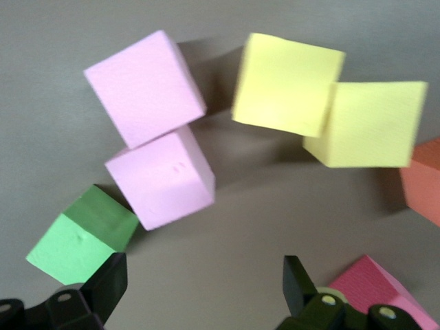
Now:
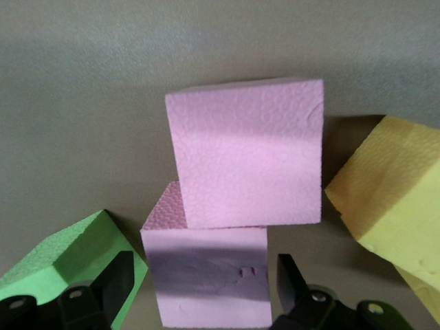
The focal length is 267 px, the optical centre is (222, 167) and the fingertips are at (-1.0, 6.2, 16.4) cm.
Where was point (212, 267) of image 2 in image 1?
[157, 173]
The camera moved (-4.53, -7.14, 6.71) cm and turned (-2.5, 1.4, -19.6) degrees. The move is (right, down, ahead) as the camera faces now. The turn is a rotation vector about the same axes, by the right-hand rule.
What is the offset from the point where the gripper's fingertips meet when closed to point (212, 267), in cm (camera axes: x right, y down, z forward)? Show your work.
In image 1: (157, 173)
Lens distortion: small
With the camera's turn undone = (157, 173) rotated by (2.5, -1.4, 19.6) degrees = (154, 138)
Disparity in y = 138 - 267 = -129 px
Pixels from centre = 138 - 167 = -29 px
Depth = (focal length * move down - pixels from centre * move ahead) / disparity = (267 * (-7.14) - (-29) * 6.71) / (-129) = (-1906.38 - (-194.59)) / (-129) = -1711.79 / (-129) = 13.3 cm
Right of the camera = (x - centre x) * depth / focal length = (212 - 222) * 13.3 / 267 = -0.5 cm
Down from the camera = (y - centre y) * depth / focal length = (267 - 167) * 13.3 / 267 = 5.0 cm
From the fingertips = (right, down, depth) - fingertips = (-0.5, 5.0, 13.3) - (-1.0, 6.2, 16.4) = (0.5, -1.2, -3.1) cm
Would the fingertips close on that exact spot? maybe
